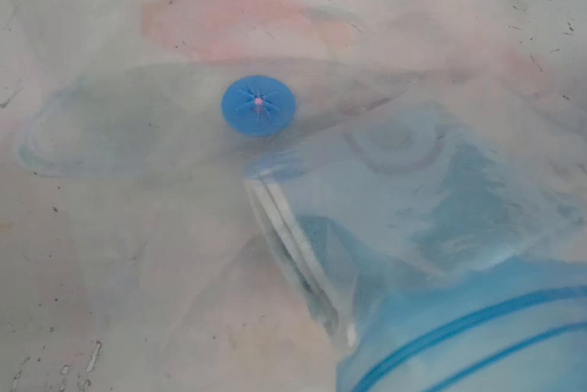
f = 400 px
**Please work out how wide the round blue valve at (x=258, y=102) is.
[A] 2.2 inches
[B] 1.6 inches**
A

